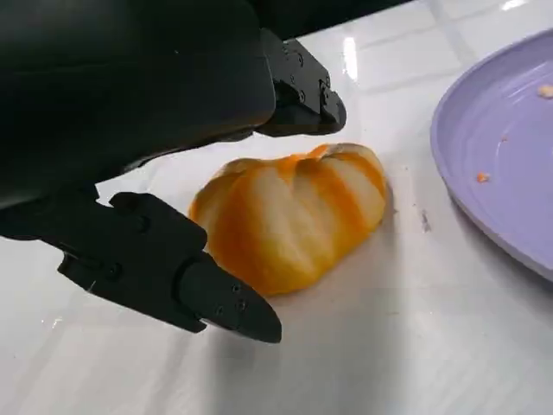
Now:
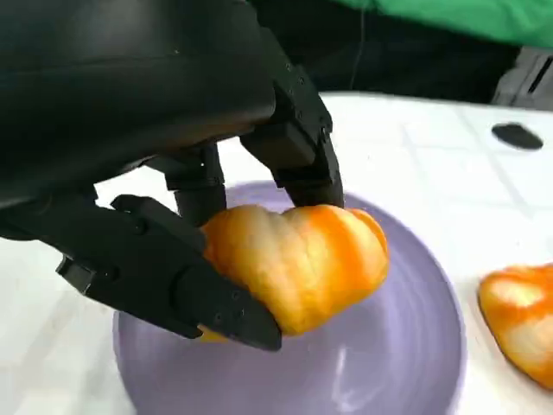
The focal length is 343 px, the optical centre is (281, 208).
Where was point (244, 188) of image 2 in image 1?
[524, 52]
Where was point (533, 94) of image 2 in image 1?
out of view
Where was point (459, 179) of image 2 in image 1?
out of view
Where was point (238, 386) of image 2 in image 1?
out of view
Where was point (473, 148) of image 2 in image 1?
out of view
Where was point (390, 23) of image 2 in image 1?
out of view
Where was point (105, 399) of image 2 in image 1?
[488, 321]
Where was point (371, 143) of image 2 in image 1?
out of view
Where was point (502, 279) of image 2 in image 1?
out of view
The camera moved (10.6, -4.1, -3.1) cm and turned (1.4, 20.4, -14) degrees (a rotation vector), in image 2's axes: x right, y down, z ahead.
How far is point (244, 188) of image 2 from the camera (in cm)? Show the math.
Same point in image 1: (524, 52)
Lens distortion: small
With the camera's turn undone = (524, 52) rotated by (-1.4, -20.4, 14) degrees = (395, 126)
Shift in x = 395 − 244 = 151 px
Pixels from centre = 395 − 281 = 114 px
Depth = (focal length × move right − pixels from centre × move ahead) / shift = (343 × 10.6 − 114 × (-3.1)) / 151 = (3635.8 − (-353.4)) / 151 = 3989.2 / 151 = 26.4 cm
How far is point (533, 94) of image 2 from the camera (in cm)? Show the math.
Same point in image 1: out of view, so can't triangulate
Estimated depth ≈ 61.1 cm
